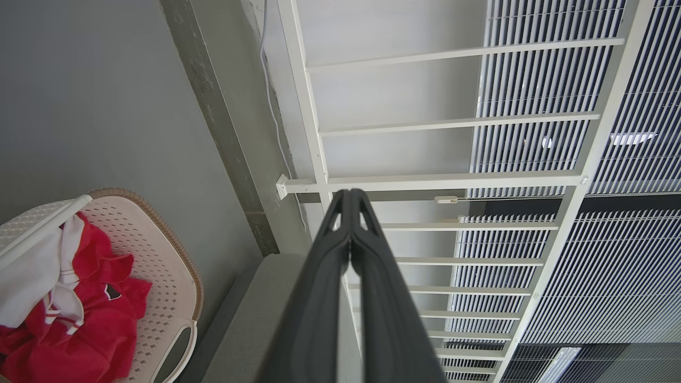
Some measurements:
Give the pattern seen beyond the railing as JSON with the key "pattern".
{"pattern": "parallel slats"}
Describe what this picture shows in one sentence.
A gripper points toward a white railing with slatted blinds or shutters beyond it, while a pale laundry basket holding red and white cloth sits on a grey floor at the lower left.
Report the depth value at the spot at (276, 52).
Approximately 88.7 centimeters.
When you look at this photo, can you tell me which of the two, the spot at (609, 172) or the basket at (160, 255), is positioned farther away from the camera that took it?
The spot at (609, 172).
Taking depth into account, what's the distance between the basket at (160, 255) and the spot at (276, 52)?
Approximately 73.8 centimeters.
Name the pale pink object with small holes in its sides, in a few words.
A plastic laundry basket
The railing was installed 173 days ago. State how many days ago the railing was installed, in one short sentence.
The railing was installed 173 days ago.
